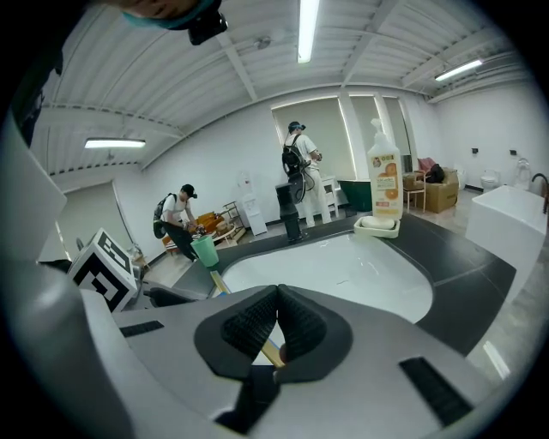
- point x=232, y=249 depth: 0.48 m.
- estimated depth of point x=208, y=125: 2.45 m.
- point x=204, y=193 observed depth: 2.98 m.
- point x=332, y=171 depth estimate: 2.83 m.
